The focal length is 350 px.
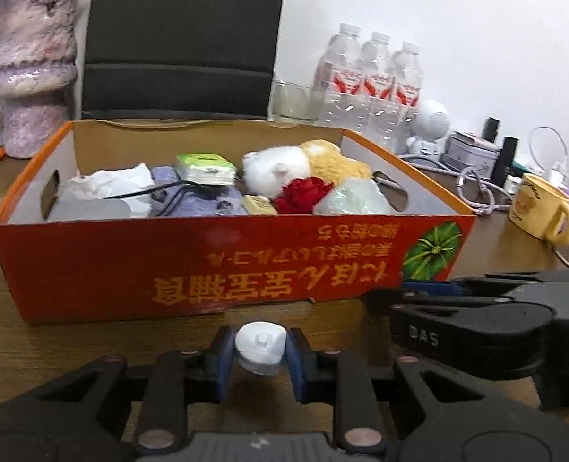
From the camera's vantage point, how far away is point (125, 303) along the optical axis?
7.18 inches

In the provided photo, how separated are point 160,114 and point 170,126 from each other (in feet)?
0.32

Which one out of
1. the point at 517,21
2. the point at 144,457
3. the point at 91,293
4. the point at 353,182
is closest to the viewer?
the point at 144,457

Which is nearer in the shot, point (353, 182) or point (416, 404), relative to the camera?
point (416, 404)

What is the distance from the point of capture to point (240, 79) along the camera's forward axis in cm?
43.1

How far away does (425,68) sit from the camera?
608 mm

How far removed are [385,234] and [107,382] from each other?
0.611ft

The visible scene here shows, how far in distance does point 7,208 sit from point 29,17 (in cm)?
33.5

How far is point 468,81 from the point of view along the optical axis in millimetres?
643

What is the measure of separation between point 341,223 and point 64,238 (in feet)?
0.49

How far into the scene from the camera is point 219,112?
44.7cm

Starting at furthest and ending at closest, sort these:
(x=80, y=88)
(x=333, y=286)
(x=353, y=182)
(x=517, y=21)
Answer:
(x=517, y=21) > (x=80, y=88) > (x=353, y=182) > (x=333, y=286)

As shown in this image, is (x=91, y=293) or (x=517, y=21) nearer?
(x=91, y=293)

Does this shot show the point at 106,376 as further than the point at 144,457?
Yes

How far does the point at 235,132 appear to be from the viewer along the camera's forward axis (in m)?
0.38

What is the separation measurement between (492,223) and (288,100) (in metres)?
0.37

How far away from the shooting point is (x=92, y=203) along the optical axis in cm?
22.8

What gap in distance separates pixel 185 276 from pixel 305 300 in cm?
8.8

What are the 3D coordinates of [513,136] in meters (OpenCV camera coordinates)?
(0.595, -0.249, 0.750)

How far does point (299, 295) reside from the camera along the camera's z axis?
22.5 cm

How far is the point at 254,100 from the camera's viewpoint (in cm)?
45.0

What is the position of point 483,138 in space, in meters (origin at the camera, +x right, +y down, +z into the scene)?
(0.476, -0.225, 0.728)

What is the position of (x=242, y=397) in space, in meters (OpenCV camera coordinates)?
(-0.020, 0.084, 0.163)
